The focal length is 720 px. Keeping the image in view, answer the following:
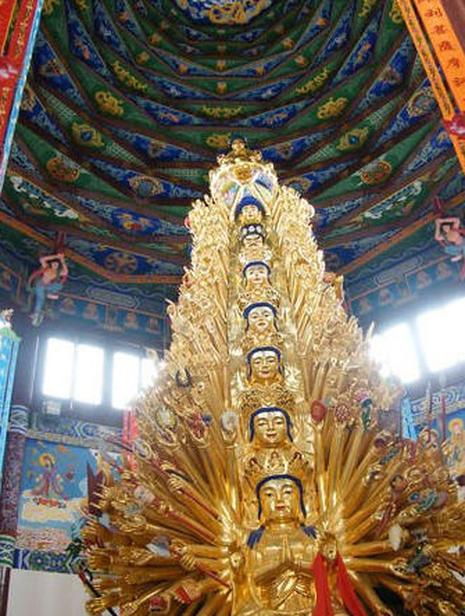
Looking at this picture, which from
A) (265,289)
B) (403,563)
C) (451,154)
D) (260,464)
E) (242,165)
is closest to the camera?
(403,563)

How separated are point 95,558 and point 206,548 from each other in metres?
0.71

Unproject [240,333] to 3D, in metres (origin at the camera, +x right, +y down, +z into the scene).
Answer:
(0.07, 0.20, 5.63)

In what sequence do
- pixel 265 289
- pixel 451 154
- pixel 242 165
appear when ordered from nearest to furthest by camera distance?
pixel 265 289 → pixel 242 165 → pixel 451 154

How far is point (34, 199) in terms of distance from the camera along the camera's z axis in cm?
916

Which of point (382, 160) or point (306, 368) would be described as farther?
point (382, 160)

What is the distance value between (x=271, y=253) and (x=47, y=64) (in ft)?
14.6

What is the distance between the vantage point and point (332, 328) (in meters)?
5.58

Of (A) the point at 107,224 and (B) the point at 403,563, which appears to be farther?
(A) the point at 107,224

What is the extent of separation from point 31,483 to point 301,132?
18.8 ft

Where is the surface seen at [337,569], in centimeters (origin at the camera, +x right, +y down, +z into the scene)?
(61, 152, 409)

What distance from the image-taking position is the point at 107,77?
9.52m

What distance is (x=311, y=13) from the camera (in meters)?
9.79

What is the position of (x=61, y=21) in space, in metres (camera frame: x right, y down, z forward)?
(-2.04, -3.43, 8.88)

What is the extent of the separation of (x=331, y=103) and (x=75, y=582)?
6750 mm

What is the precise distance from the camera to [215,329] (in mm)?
5699

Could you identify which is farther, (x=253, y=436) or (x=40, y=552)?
(x=40, y=552)

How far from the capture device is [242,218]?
21.9 feet

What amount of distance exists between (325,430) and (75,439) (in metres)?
4.48

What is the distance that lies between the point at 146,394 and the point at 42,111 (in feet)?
16.2

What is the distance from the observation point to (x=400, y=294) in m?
9.60

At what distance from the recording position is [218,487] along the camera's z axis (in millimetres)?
4728

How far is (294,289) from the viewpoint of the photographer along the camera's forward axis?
19.5 ft
